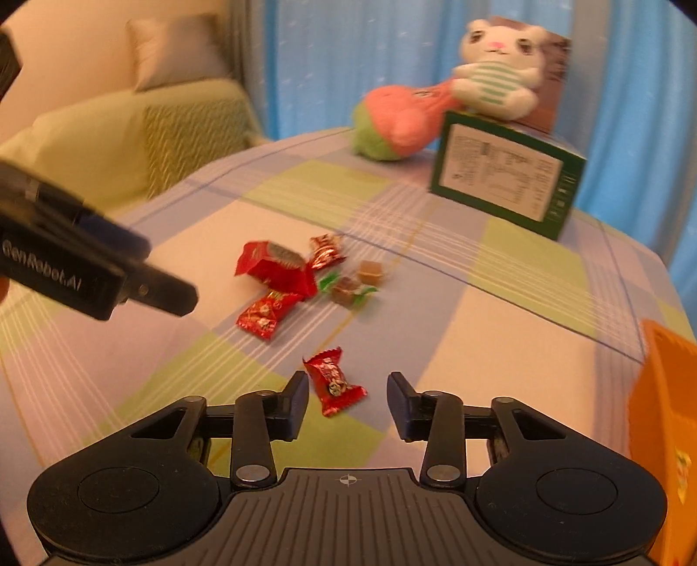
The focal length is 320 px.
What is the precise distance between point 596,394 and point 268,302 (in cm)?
28.1

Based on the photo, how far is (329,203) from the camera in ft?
1.294

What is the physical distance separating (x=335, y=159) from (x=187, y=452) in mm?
533

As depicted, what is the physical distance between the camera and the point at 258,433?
7.2cm

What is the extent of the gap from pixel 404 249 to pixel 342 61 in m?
0.924

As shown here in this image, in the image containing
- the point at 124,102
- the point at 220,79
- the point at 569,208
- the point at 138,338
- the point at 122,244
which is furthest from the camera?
the point at 220,79

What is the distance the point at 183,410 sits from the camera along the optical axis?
0.081 meters

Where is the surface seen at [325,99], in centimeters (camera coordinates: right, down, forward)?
(-7.7, -73.7, 103.1)

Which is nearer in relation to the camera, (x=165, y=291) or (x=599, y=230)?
(x=165, y=291)

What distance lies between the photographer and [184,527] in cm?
3.9

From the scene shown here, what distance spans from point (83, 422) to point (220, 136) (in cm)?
117.8

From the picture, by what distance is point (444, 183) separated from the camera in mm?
427

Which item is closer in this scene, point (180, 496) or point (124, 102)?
point (180, 496)

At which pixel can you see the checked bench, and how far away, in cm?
[500,314], 27.2 cm

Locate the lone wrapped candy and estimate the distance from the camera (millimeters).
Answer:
[333, 385], 193 millimeters

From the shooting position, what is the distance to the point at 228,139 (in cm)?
108.6

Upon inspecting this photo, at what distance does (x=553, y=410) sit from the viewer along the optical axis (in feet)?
0.654

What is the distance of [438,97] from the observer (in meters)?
0.471

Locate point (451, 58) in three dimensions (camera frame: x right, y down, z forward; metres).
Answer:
(0.271, -0.624, 0.640)
